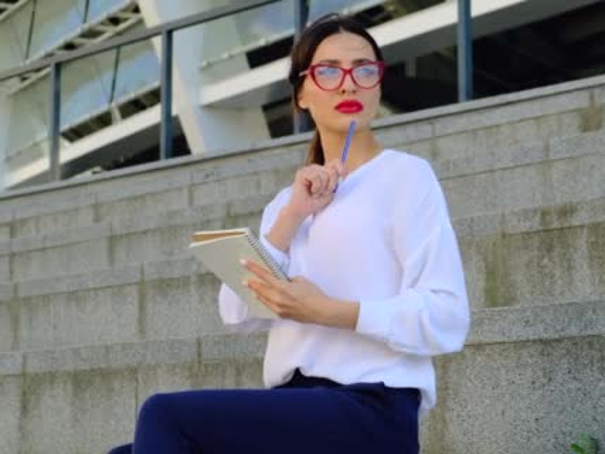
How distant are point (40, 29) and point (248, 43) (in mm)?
12394

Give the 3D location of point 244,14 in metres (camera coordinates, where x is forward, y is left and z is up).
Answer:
(10.36, 0.44, 1.59)

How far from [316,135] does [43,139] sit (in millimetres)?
9339

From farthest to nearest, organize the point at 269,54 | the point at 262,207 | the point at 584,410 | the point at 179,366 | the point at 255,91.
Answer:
the point at 255,91 → the point at 269,54 → the point at 262,207 → the point at 179,366 → the point at 584,410

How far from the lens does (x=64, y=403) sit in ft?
16.9

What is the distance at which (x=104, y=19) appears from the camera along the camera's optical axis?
69.1 ft

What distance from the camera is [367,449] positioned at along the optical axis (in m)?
2.44

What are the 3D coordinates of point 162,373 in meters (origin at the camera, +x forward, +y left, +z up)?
(4.82, 0.49, -0.51)

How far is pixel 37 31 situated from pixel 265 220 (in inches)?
841

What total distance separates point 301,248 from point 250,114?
47.2 feet

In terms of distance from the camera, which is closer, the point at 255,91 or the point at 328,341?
the point at 328,341

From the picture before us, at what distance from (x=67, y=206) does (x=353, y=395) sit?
249 inches

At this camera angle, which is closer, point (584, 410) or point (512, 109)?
point (584, 410)

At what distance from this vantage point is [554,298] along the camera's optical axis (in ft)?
14.8

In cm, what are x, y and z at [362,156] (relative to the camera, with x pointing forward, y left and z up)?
(281, -12, 14)

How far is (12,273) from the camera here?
25.0 ft

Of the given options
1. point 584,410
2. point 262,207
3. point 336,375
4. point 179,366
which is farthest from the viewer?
point 262,207

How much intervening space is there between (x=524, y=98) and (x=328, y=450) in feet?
15.8

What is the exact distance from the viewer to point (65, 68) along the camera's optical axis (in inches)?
431

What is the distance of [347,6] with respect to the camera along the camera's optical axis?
433 inches

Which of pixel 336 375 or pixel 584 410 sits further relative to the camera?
pixel 584 410

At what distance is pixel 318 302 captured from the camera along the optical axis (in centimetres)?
253

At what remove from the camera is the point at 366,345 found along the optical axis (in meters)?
2.58
